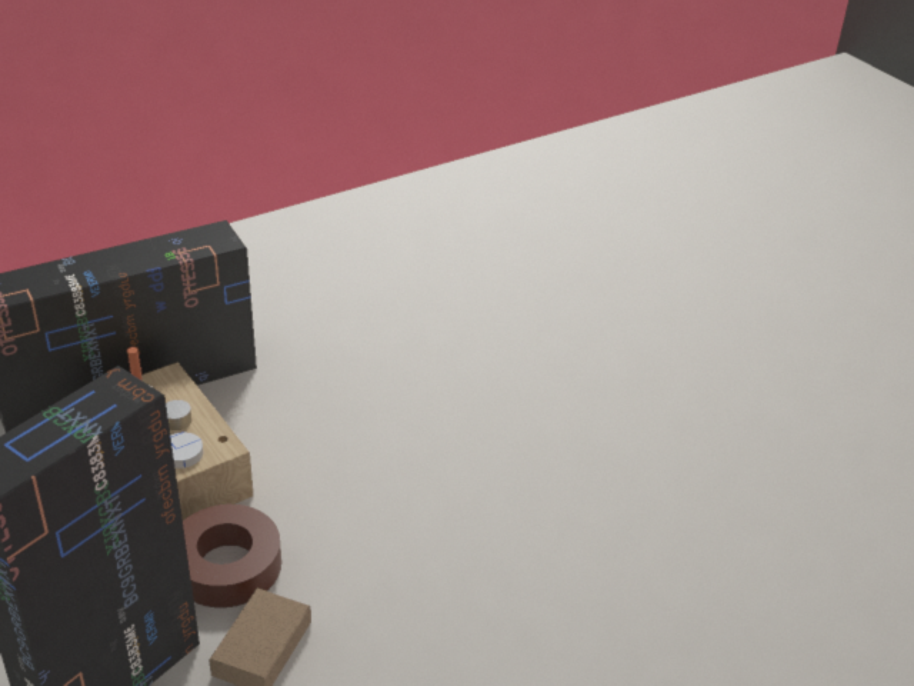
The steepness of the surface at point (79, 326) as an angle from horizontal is 90°.
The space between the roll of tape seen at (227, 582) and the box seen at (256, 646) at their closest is 0.2 inches.
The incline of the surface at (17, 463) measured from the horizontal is 0°.
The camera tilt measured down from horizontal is 38°.
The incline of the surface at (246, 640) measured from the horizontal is 0°.
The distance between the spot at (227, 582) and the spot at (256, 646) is 1.8 inches.
